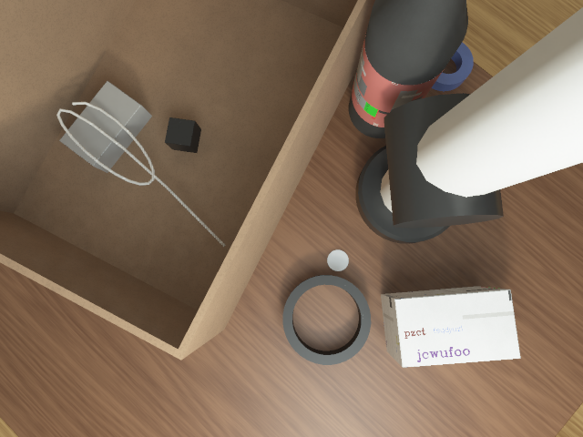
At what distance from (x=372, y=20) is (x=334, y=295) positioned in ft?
0.96

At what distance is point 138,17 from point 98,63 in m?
0.08

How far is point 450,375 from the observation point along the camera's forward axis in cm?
48.0

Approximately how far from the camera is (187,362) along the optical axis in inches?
19.38

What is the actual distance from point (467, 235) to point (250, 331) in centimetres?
27.7

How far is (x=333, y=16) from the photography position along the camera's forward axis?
520 mm

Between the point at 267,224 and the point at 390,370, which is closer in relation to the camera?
the point at 267,224

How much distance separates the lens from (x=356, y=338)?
18.31 inches

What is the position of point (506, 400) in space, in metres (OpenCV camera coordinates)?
(0.240, 0.202, 0.474)

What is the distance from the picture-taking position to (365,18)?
40.4 cm

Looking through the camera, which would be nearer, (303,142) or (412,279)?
(303,142)

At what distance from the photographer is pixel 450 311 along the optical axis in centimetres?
40.8

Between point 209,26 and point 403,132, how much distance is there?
1.055 feet

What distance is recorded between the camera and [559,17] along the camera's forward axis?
1.18 meters

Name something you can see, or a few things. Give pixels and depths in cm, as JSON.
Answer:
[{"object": "box", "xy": [450, 326], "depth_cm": 40.7}, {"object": "coin", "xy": [338, 260], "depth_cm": 49.8}, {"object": "cube", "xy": [183, 135], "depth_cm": 49.1}]

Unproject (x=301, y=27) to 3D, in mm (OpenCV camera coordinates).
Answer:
(13, -239, 534)

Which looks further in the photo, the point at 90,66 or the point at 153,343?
the point at 90,66

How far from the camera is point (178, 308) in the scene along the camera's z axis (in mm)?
460
